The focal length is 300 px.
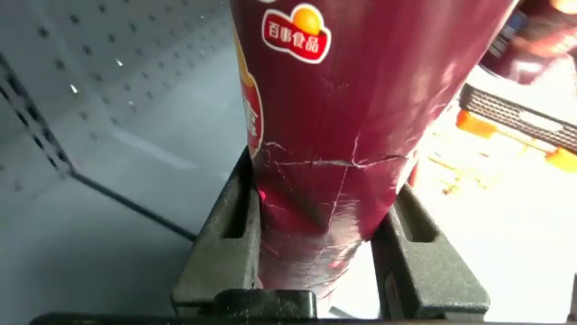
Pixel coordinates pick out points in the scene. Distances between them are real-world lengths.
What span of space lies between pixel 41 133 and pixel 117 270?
121 millimetres

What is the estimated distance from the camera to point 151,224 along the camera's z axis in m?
0.250

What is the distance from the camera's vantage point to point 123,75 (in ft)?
0.893

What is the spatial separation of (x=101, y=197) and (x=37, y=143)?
0.061 m

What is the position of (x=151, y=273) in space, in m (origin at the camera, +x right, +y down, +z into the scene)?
(-0.107, 0.084, 0.229)

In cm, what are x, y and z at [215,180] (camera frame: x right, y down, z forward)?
(-7.1, 1.3, 28.7)

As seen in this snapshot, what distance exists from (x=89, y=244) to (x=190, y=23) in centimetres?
24.5

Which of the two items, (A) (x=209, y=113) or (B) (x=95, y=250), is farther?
(A) (x=209, y=113)

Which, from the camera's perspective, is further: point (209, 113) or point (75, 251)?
point (209, 113)

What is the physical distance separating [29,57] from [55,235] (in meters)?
0.131

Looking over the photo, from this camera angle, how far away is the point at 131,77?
0.921 feet

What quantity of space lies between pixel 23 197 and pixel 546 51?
1.490 ft

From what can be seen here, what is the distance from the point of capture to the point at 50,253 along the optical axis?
219mm

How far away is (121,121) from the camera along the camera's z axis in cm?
29.3

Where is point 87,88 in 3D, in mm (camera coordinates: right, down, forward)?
(-167, -65, 244)

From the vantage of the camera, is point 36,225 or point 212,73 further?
point 212,73

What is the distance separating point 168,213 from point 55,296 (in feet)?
0.307

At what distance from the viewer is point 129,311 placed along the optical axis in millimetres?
211

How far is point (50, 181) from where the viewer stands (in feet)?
0.808

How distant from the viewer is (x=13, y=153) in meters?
0.212

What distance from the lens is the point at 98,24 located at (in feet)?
0.753
